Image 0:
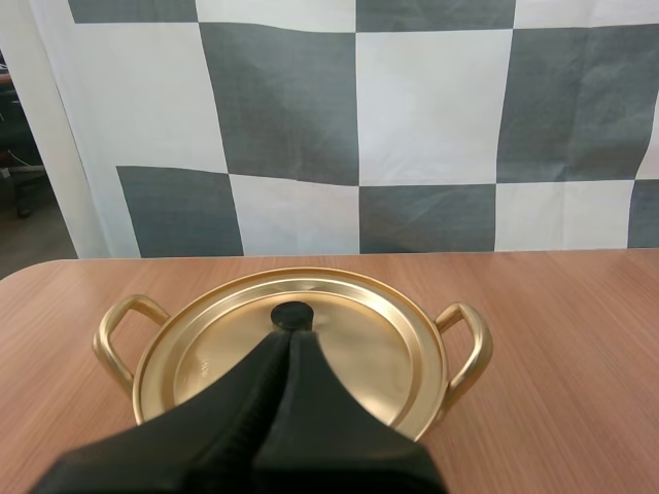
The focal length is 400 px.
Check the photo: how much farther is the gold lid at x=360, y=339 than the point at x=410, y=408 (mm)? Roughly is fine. Around 55 millimetres
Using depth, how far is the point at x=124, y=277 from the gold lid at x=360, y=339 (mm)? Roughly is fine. Around 303 millimetres
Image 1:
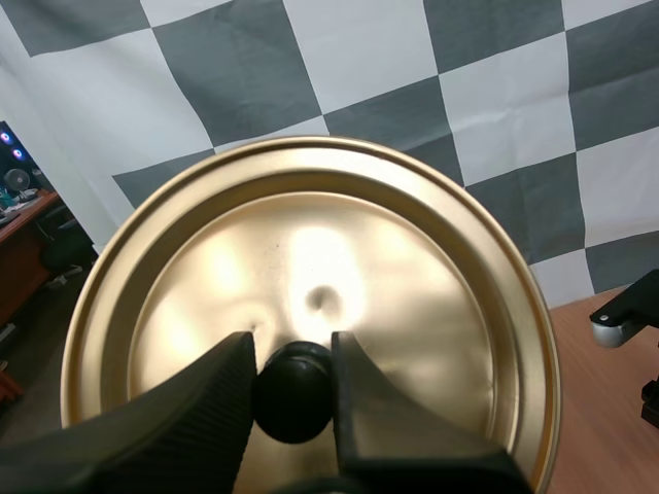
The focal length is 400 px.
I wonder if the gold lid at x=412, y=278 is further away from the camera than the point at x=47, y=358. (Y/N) N
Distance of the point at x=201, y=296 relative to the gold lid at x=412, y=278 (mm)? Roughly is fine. Around 82 millimetres
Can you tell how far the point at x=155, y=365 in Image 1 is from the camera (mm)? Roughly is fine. Around 155 millimetres
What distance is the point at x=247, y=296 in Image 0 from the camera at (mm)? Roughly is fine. Around 287 millimetres
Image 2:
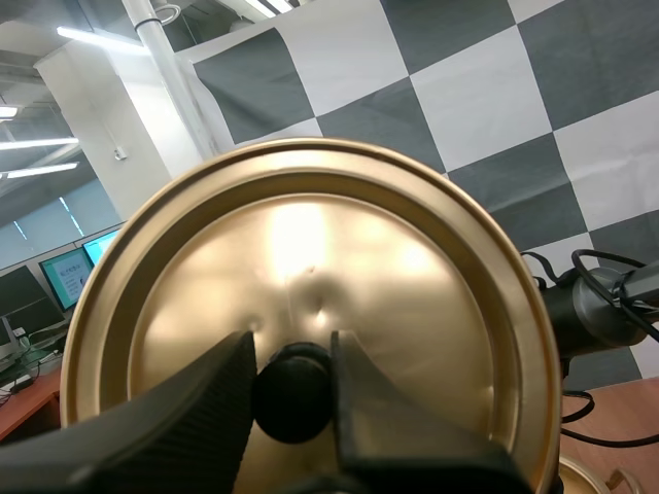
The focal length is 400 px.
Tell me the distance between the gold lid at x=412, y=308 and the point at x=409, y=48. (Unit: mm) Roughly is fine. Around 547 millimetres
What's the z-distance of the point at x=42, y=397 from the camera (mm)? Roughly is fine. Around 1954 millimetres
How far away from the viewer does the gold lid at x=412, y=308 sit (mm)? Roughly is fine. Around 152 millimetres
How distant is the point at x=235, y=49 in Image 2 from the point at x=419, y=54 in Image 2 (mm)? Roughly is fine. Around 295 millimetres
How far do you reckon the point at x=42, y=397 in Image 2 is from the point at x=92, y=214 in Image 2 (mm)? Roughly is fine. Around 3373 millimetres
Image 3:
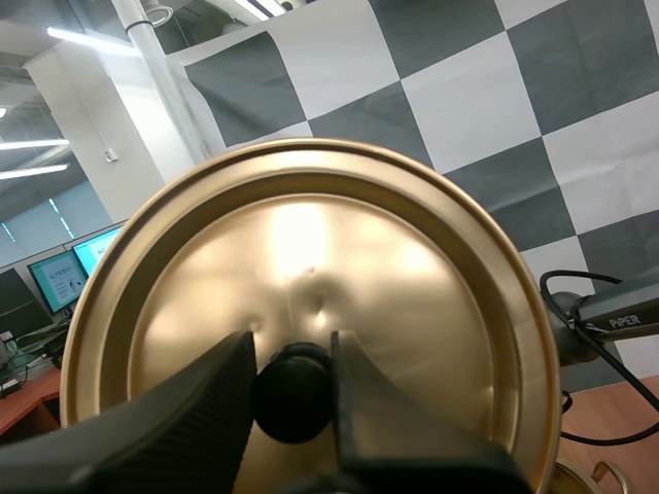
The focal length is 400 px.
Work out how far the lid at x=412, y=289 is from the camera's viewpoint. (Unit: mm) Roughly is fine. Around 150 millimetres
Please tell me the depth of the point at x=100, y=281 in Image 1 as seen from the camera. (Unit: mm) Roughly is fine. Around 149 millimetres
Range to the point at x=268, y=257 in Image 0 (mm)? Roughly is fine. Around 461 millimetres
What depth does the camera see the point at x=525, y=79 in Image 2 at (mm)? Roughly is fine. Around 560 millimetres
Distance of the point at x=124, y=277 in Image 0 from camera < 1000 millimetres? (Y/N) Y
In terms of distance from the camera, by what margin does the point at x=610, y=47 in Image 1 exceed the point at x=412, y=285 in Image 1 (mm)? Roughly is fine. Around 334 millimetres
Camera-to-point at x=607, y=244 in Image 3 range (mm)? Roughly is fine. Around 583 millimetres
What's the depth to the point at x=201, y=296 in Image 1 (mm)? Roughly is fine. Around 157 millimetres
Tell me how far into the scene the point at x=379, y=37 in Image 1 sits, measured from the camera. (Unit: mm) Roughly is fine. Around 488 millimetres
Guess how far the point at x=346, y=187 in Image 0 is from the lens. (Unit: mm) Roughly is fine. Around 450 millimetres
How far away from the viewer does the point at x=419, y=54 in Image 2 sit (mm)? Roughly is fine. Around 589 millimetres
